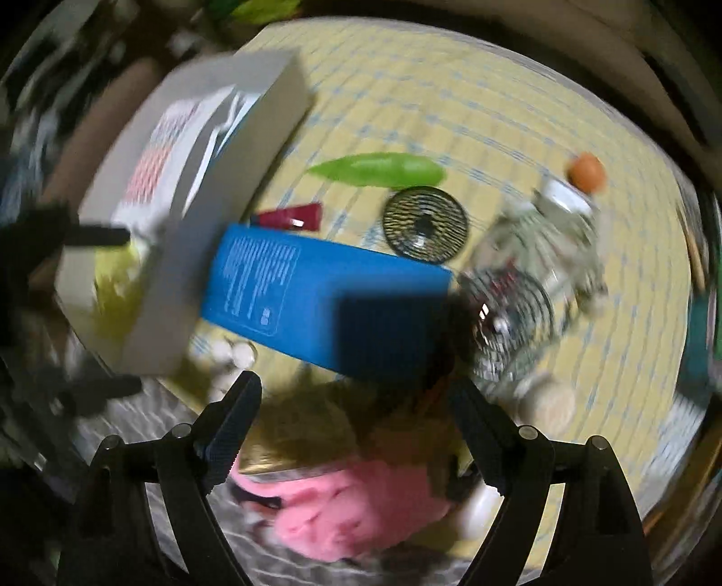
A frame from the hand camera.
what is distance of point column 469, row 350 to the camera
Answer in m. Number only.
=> 0.150
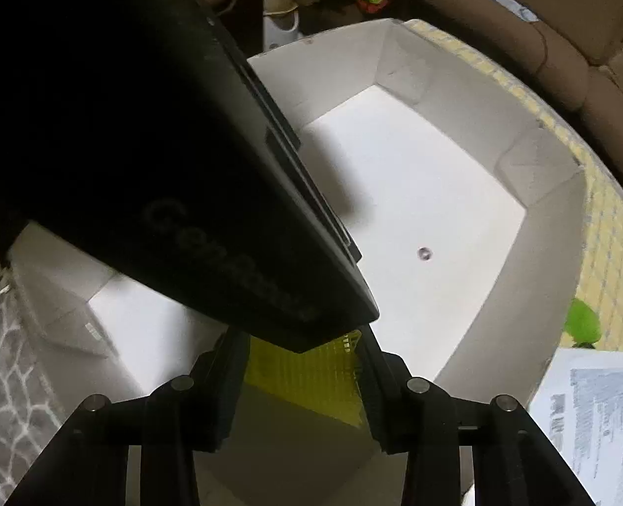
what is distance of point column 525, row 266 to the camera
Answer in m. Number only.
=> 0.152
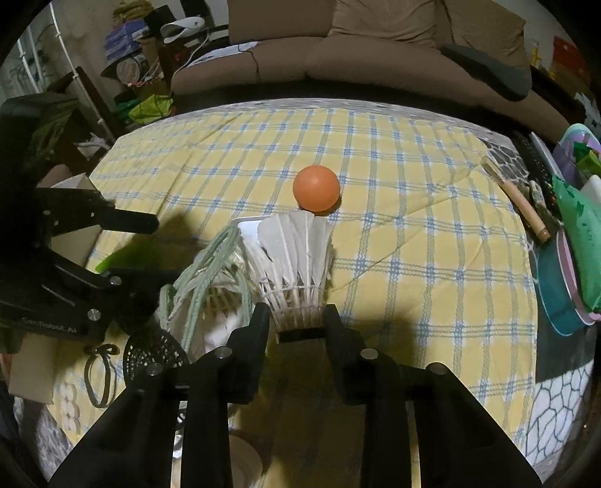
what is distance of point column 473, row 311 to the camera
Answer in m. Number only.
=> 0.129
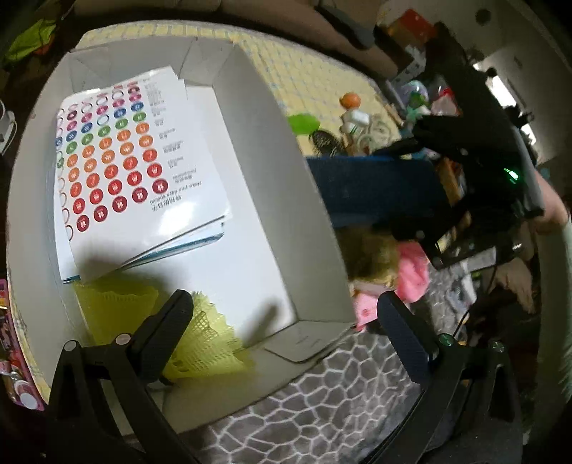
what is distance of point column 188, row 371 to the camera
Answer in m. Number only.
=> 0.114
